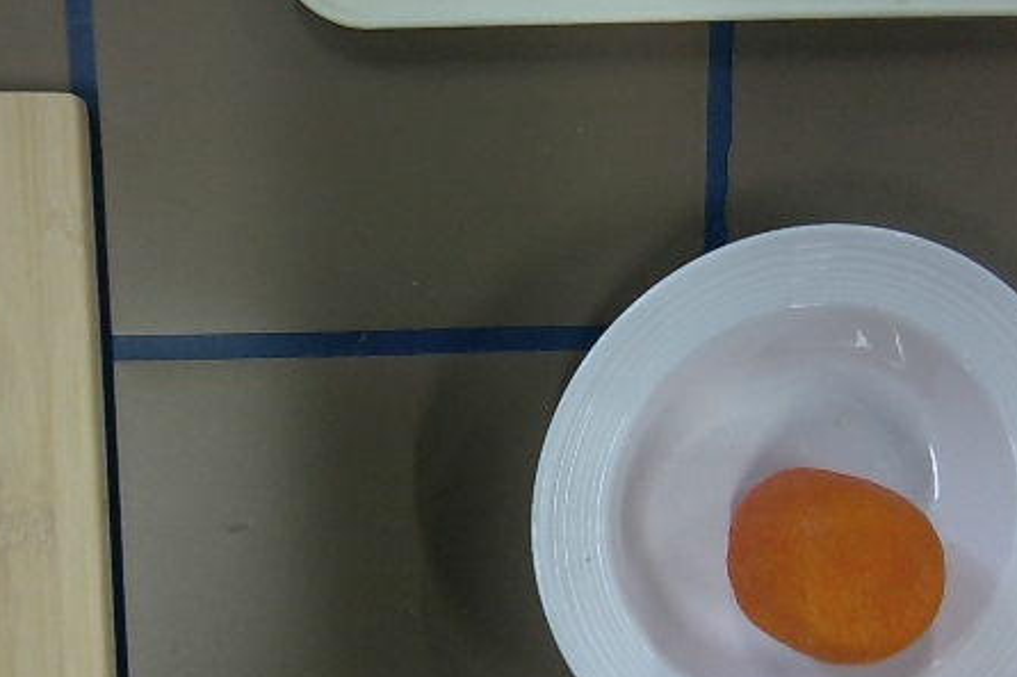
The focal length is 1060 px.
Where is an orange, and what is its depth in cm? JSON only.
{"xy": [835, 561], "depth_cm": 36.6}
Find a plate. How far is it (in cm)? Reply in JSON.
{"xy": [847, 347], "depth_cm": 41.0}
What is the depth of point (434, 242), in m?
0.410
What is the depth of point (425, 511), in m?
0.424
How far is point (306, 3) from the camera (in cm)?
38.5
